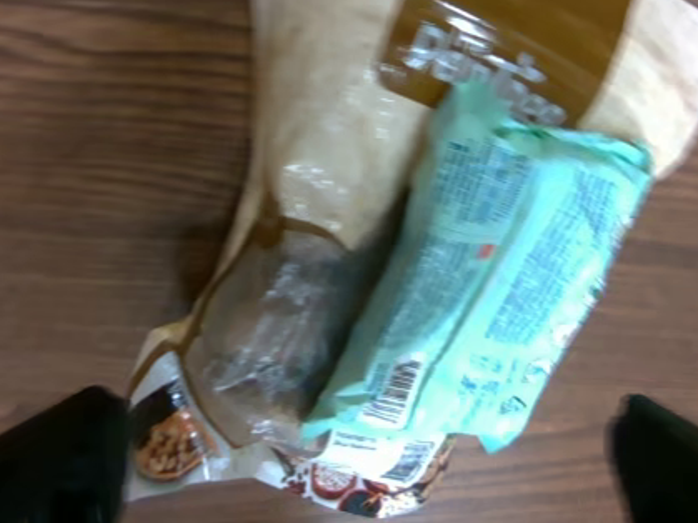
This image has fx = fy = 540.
[request] For pointing straight at the teal packet near (x=527, y=190), is the needed shift up or down in the camera frame?
[reply] Up
[request] quick check: the teal packet near (x=527, y=190) left or right of the tool tip
[reply] Right
[request] Tell me the along-axis distance from the gripper's tips to the teal packet near (x=527, y=190). Use cm.
[reply] 6.9 cm
